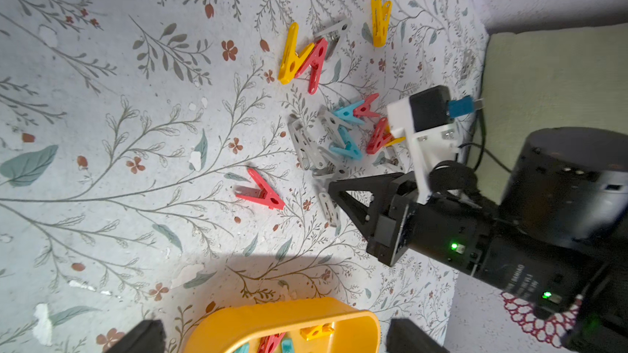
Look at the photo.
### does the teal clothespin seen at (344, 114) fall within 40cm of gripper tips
yes

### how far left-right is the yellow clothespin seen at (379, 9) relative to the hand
12.5cm to the right

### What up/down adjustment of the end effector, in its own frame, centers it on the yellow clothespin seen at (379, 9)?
14.2cm up

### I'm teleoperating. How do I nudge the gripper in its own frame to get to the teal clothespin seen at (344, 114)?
7.9cm to the right / 3.1cm up / 25.6cm forward

